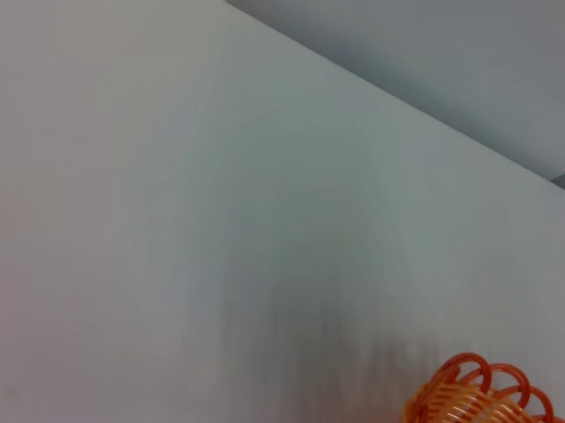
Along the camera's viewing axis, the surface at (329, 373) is 25 cm out.
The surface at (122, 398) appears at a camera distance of 19 cm.
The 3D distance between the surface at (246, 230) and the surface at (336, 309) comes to 6 cm.
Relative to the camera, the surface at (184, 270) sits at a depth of 23 cm.
